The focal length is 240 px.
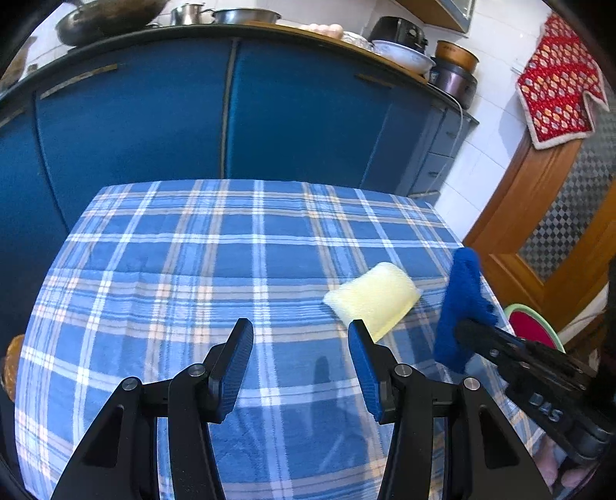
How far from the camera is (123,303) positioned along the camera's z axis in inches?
6.30

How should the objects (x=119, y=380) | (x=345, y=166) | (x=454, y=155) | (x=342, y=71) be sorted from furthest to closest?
(x=454, y=155) → (x=345, y=166) → (x=342, y=71) → (x=119, y=380)

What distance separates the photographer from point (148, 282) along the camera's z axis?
17.9 cm

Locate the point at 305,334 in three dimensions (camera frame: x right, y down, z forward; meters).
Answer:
(0.002, 0.056, 0.179)

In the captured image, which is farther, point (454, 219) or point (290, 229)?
point (454, 219)

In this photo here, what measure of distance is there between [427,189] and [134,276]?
128.8cm

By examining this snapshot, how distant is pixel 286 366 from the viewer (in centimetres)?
15.9

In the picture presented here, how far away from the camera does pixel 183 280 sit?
0.626 feet

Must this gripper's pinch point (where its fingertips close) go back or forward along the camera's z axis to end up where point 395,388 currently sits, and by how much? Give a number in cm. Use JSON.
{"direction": "back", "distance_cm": 5.9}

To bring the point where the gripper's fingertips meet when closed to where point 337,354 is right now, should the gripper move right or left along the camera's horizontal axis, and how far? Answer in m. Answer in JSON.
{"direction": "right", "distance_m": 0.027}

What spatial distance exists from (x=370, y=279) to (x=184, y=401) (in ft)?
0.559

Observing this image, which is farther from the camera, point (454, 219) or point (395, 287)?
point (454, 219)

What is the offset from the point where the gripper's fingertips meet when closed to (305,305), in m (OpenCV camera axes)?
(0.003, 0.002, 0.067)

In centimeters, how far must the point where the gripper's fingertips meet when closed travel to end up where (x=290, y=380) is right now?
5.3

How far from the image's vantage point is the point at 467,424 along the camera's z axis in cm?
4.5

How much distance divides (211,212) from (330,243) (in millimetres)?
141

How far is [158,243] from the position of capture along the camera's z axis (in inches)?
8.32

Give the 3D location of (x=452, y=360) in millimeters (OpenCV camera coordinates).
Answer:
(118, 77, 148)

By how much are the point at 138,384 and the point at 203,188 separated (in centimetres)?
27.9

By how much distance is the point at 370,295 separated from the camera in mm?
185

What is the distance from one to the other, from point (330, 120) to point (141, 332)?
58.0cm

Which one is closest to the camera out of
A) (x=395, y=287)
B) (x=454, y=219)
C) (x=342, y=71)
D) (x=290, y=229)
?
(x=395, y=287)

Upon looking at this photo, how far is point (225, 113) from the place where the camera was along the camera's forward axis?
1.239 feet

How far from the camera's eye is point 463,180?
3.500 feet

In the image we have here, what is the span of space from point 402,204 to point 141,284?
0.378 m

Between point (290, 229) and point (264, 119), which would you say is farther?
point (264, 119)

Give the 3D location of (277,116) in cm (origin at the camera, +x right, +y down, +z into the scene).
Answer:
(-5.4, -31.3, 43.7)
